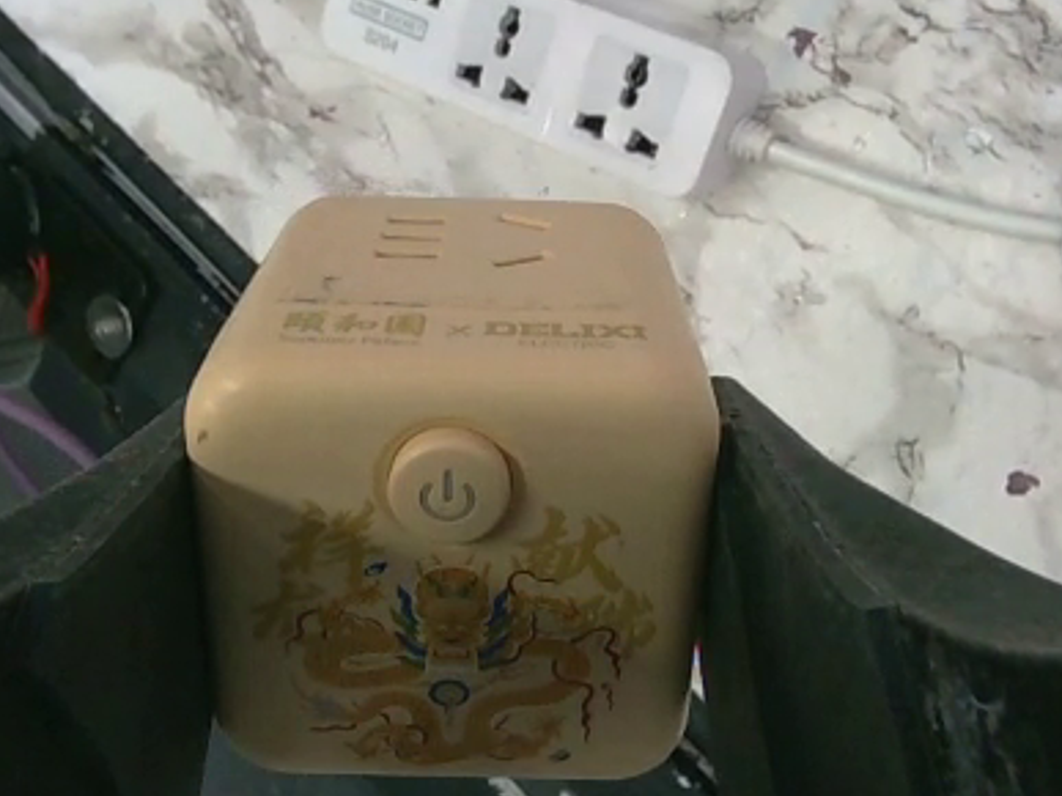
In a horizontally mirrored copy of this shot, the beige cube adapter sits on which side of the white power strip, right or left? Right.
When rendering a z-buffer whose values increase with distance from the camera, which has the smaller value, the white power strip or the beige cube adapter? The beige cube adapter.
For someone opposite the camera, to bring the white power strip closer to the beige cube adapter, should I say move it to your left or right? Right.
With depth measured from the camera, does `depth(the white power strip) < depth(the beige cube adapter)` hold? No.
